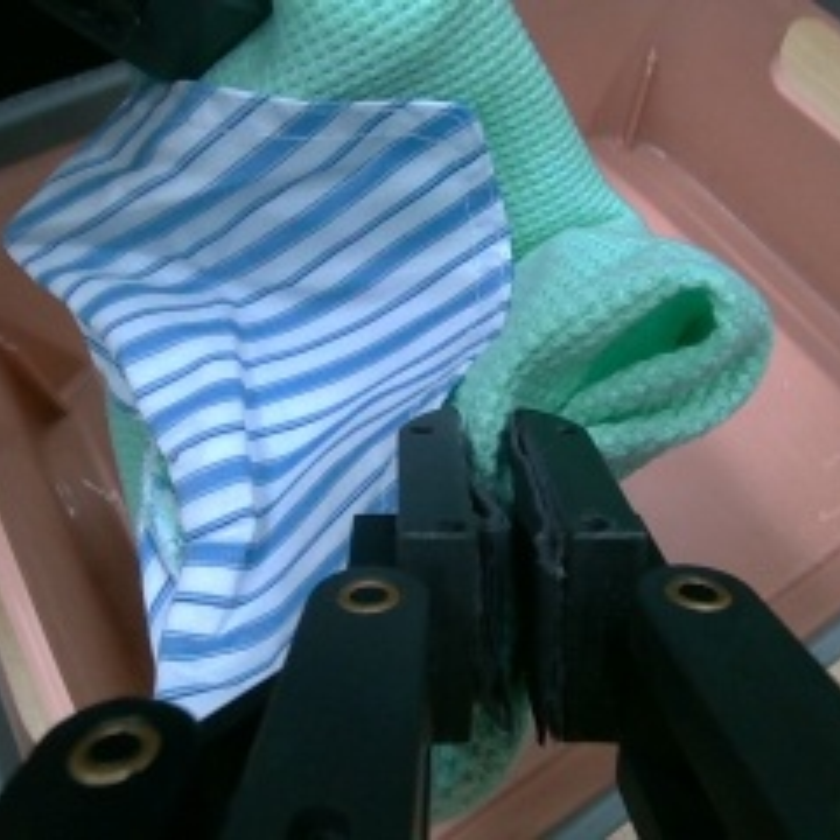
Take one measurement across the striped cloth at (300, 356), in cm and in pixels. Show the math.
Actual span: about 6.4 cm
Opposite edges: (137, 412), (505, 288)
Span in pixels = sqrt((505 - 137)^2 + (412 - 288)^2) = 388 px
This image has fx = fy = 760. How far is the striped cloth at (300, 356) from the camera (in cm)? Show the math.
Distance from the camera = focal length * actual span / span in pixels = 760 * 6.4 / 388 = 12.5 cm
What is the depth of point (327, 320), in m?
0.135
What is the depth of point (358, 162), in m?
0.123
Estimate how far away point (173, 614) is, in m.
0.106
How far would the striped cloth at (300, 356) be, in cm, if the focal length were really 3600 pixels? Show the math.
Distance from the camera = focal length * actual span / span in pixels = 3600 * 6.4 / 388 = 59.4 cm
